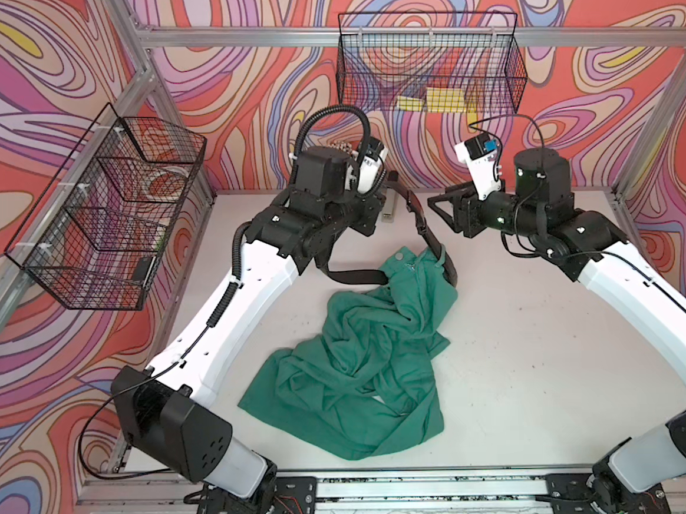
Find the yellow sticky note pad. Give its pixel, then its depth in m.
(442, 103), 0.853 m
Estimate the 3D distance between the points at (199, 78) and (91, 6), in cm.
23.3
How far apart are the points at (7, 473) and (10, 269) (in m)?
0.293
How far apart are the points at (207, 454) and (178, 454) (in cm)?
3.1
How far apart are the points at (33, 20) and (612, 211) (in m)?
1.316
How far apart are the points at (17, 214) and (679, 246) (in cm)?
128.8
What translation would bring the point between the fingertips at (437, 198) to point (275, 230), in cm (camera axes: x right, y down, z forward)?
-21.5, 5.5, -21.1
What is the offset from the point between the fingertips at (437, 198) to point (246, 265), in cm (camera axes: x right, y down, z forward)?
-24.0, 9.5, -23.9
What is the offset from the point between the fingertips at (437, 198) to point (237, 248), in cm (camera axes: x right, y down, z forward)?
-25.3, 7.6, -23.5
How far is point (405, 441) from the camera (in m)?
0.776
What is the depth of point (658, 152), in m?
1.119
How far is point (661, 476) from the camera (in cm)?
56.4
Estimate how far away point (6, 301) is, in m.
0.601
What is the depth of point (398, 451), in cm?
78.5
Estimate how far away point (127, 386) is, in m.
0.413
